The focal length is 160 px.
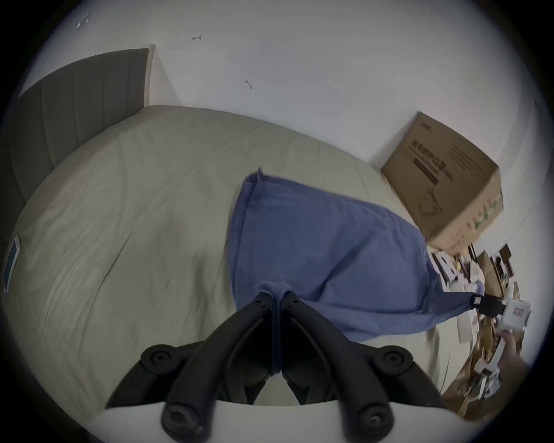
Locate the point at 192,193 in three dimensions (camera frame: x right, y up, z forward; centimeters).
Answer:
(-15.6, 5.2, 27.1)

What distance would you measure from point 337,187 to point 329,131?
19.67 inches

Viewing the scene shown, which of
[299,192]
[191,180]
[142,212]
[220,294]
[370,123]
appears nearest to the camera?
[220,294]

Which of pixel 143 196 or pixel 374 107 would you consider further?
pixel 374 107

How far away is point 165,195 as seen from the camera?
9.81 inches

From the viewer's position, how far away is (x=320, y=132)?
2.579 feet

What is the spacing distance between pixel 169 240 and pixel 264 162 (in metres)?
0.312

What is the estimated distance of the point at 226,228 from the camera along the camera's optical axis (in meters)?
0.250

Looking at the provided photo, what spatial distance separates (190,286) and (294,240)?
17.7 centimetres

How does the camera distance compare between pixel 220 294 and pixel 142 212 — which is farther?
pixel 142 212

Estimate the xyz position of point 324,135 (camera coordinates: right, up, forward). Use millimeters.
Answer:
(255, 478, 794)

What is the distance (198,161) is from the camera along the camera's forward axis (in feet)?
1.116

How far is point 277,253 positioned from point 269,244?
0.78 inches

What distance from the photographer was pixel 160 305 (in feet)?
0.478

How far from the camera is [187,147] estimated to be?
366mm

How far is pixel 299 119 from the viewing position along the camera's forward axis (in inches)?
29.15

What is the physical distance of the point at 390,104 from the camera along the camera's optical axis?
603 millimetres

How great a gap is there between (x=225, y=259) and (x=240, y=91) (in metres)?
0.815

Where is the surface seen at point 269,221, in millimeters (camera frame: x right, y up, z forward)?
(-14, 2, 286)

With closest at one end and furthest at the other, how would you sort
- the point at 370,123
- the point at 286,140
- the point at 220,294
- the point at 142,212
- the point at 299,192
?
the point at 220,294
the point at 142,212
the point at 299,192
the point at 286,140
the point at 370,123

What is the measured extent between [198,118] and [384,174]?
107.8 centimetres

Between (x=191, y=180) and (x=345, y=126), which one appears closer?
(x=191, y=180)

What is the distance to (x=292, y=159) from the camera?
49.4 cm
